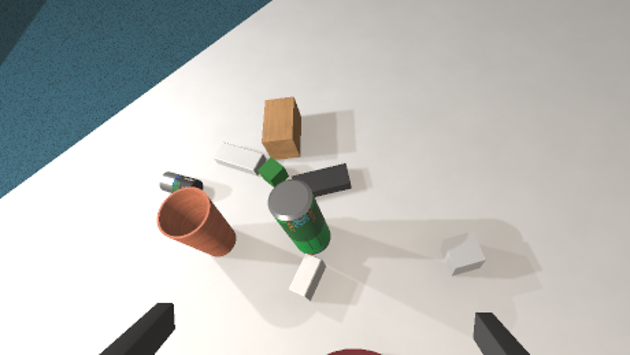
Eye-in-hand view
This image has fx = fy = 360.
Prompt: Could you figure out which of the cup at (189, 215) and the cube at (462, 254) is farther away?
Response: cup

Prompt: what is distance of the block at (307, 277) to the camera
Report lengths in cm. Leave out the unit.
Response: 46.2

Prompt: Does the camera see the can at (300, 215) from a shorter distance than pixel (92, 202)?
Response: yes

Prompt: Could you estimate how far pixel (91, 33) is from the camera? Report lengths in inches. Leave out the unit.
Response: 82.4

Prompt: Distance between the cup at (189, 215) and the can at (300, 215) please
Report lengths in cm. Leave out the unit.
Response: 19.7

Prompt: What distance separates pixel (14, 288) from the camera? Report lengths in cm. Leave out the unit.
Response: 58.9

